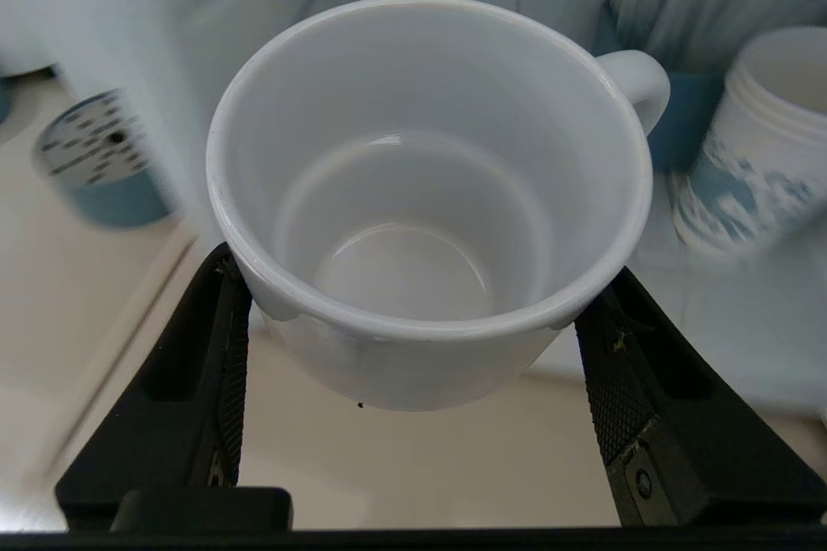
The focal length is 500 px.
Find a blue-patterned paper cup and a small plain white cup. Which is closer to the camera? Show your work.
Blue-patterned paper cup: pixel (773, 169), depth ≈ 22.8 cm
Small plain white cup: pixel (429, 173), depth ≈ 13.6 cm
Depths: 13.6 < 22.8
Answer: small plain white cup
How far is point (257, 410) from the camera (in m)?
0.31
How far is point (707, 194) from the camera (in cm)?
25.8
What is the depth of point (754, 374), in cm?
25.0
